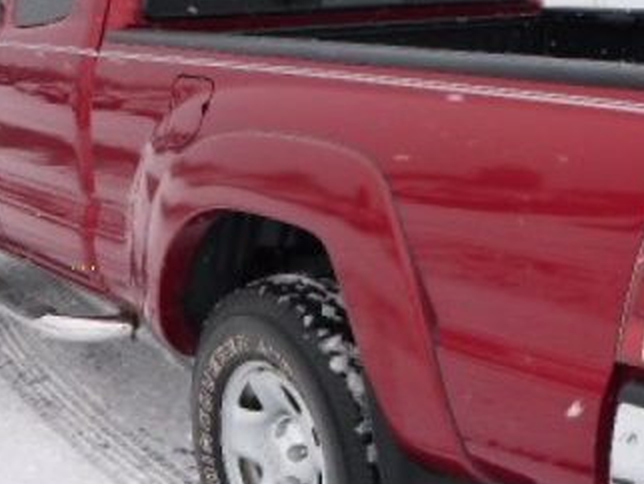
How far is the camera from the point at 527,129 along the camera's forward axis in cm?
206

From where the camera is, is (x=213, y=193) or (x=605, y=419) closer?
(x=605, y=419)

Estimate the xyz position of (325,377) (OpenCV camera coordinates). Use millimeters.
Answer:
(11, 299, 2591)

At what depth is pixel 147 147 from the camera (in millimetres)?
3192

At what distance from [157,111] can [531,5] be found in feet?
6.17

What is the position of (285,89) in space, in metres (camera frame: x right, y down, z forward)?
(-0.08, -0.36, 2.67)

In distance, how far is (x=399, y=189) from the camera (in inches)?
91.4

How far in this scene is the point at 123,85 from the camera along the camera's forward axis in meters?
3.30

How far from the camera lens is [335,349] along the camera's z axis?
8.56 ft

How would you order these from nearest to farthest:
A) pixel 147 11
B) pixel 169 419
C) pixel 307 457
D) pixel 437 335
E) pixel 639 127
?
pixel 639 127 → pixel 437 335 → pixel 307 457 → pixel 147 11 → pixel 169 419

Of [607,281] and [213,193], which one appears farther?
[213,193]

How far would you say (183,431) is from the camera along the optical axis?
400 centimetres

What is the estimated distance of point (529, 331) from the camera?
6.87ft

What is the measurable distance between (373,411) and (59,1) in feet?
6.18

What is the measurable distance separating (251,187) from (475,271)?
74 cm

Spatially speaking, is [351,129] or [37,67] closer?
[351,129]

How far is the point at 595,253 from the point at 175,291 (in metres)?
1.51

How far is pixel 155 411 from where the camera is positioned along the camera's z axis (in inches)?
165

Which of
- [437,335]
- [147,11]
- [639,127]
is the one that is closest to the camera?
[639,127]

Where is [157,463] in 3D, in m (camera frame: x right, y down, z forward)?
(-0.51, 0.69, 3.76)

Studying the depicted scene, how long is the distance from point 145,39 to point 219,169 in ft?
1.94

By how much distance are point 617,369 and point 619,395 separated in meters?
0.04

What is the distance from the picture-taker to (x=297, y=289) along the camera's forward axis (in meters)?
2.78
